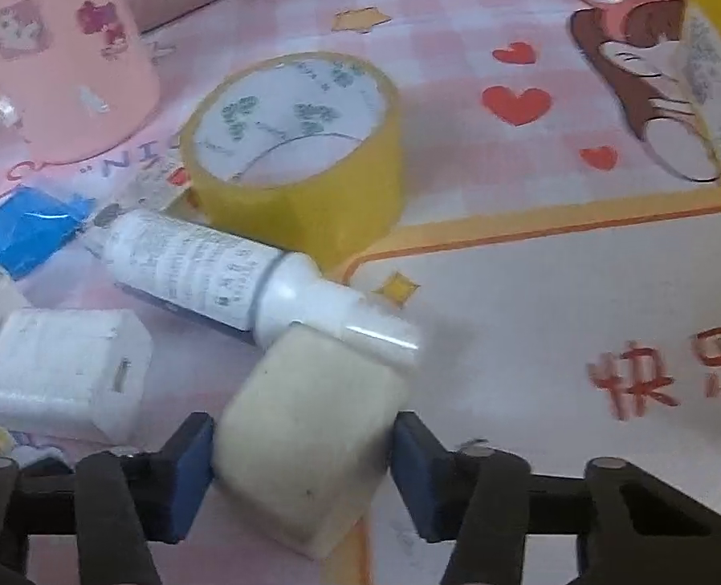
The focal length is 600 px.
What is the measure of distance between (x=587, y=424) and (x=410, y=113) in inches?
6.58

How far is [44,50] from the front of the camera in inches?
9.22

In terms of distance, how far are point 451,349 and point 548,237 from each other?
0.202ft

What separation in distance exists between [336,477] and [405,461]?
0.02m

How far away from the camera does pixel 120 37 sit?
26.3 cm

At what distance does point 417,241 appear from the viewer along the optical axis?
225 mm

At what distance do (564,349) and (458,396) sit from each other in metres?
0.04

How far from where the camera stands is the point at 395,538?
15.9cm

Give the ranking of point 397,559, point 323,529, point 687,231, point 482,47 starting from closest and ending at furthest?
point 323,529 < point 397,559 < point 687,231 < point 482,47

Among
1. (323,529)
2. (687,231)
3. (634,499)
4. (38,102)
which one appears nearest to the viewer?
(634,499)

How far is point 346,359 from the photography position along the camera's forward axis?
0.14 metres

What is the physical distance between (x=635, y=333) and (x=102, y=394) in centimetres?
17.6

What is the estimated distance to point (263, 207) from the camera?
0.647 ft

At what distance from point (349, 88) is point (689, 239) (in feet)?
0.50

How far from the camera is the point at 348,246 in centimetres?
22.0

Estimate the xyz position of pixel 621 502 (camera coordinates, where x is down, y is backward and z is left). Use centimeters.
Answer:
(3.0, -7.7, -3.8)

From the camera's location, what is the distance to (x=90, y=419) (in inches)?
6.58

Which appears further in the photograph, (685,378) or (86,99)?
(86,99)

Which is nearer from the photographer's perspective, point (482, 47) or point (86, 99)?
point (86, 99)

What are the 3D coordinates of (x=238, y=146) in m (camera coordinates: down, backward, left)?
(-0.064, -0.252, 0.052)

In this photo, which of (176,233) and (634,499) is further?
(176,233)

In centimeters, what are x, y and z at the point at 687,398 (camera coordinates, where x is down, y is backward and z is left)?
(3.4, -17.3, -10.7)

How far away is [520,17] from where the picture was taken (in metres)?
0.33
